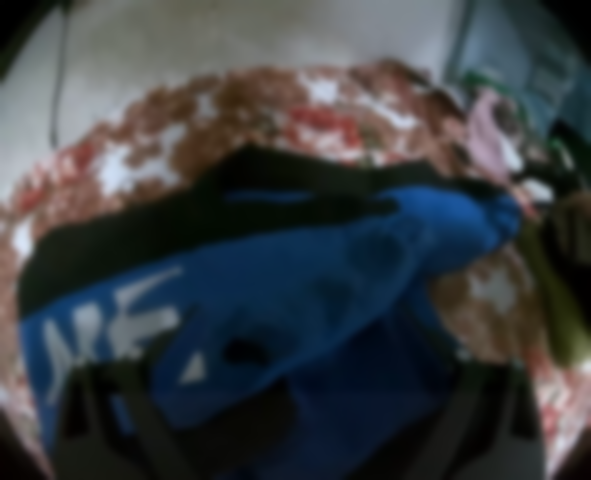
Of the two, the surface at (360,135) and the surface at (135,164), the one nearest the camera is the surface at (135,164).
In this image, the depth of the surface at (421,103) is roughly 21.4 inches.
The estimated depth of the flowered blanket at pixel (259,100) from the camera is 15.3 inches.
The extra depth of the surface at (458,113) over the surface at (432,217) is 10.1 inches.
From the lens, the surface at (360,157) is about 15.0 inches away.
